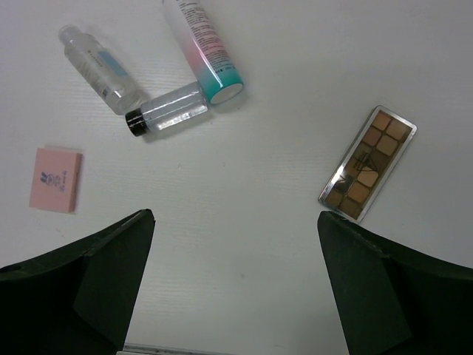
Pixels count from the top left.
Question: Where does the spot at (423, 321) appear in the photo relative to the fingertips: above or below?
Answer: Below

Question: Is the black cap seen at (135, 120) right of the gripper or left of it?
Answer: left

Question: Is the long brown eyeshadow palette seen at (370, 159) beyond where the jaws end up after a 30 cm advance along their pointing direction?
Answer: No

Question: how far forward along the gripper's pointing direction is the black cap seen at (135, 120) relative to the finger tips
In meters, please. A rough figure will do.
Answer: 0.17

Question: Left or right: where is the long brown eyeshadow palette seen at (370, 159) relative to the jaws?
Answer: right

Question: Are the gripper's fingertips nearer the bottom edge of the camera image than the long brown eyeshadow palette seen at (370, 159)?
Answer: Yes

